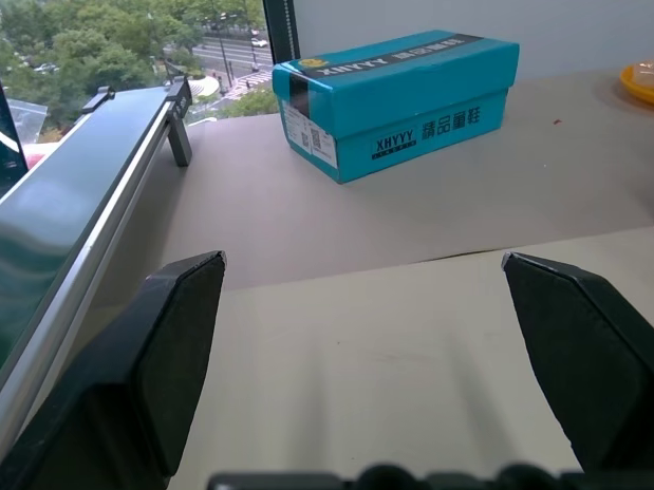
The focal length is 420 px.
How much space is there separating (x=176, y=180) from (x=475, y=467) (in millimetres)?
397

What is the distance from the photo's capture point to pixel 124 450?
0.06 m

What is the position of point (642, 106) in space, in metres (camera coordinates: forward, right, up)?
(0.451, 0.349, 0.154)

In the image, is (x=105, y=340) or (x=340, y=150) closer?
(x=105, y=340)

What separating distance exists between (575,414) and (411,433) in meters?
0.13

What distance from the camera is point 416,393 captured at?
20.5 cm

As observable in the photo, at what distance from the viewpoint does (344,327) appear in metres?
0.25

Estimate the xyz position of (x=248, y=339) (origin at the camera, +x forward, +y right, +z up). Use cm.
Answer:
(24.9, -4.7, -5.7)

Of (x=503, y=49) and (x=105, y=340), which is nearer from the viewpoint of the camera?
(x=105, y=340)

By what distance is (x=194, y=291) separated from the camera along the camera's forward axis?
0.08 m

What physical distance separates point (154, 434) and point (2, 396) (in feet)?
0.47

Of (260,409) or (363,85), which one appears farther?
(363,85)

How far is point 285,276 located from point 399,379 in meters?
0.12

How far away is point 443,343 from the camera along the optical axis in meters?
0.23

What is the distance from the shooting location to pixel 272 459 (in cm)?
18.6

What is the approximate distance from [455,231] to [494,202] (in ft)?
0.18

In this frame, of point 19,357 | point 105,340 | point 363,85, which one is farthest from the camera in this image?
point 363,85

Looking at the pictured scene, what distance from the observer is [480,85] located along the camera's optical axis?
1.334 feet

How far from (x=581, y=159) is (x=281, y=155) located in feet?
0.99

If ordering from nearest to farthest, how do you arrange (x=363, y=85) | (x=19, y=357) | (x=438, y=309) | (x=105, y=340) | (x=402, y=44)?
(x=105, y=340) → (x=19, y=357) → (x=438, y=309) → (x=363, y=85) → (x=402, y=44)

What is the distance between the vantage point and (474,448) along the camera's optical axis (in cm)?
17.8

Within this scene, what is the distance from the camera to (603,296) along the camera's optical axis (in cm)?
7.1

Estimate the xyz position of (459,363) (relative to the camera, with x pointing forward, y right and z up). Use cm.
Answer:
(21.6, 6.9, -6.2)
